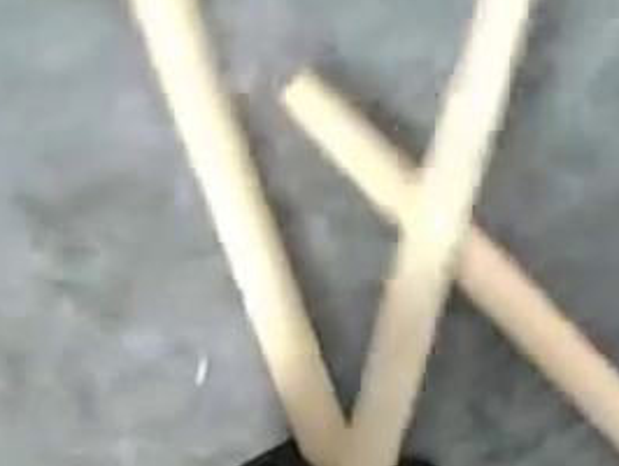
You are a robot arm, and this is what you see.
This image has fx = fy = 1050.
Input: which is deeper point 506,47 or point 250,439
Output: point 250,439
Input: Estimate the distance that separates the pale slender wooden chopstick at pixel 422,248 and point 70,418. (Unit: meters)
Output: 0.045
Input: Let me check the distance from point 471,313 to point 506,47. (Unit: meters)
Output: 0.029
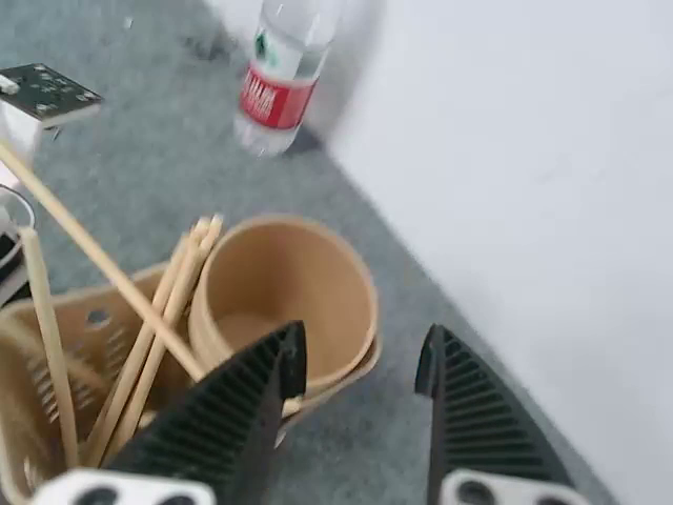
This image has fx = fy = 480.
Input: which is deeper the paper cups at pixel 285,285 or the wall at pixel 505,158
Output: wall
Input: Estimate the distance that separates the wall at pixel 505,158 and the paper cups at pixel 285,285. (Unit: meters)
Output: 0.231
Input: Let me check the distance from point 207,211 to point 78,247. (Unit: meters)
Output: 0.104
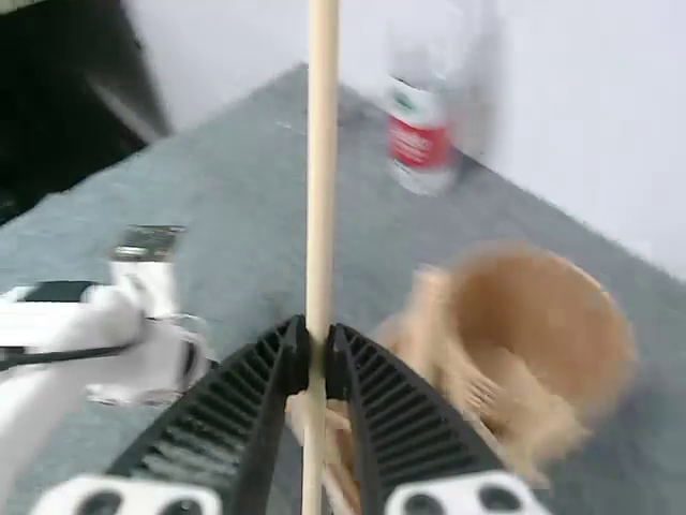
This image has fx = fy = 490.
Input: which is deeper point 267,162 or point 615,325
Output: point 267,162
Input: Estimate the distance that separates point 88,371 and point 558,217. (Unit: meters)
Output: 0.410
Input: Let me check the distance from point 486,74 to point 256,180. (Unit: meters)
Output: 0.257
